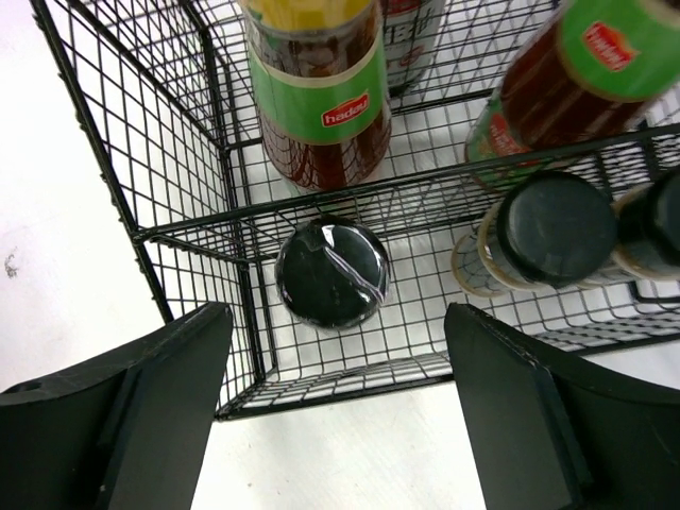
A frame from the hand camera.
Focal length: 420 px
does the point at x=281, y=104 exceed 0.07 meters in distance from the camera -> yes
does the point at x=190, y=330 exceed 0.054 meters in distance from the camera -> yes
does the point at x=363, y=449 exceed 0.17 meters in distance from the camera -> yes
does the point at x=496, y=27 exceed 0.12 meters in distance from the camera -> yes
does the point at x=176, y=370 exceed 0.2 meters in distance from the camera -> no
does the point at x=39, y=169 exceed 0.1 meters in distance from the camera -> yes
